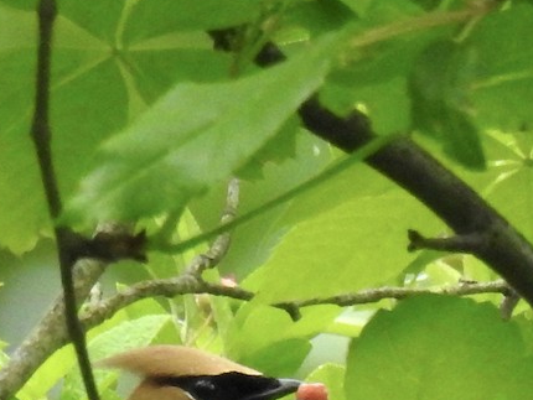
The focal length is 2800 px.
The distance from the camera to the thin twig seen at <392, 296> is 70.0 cm.
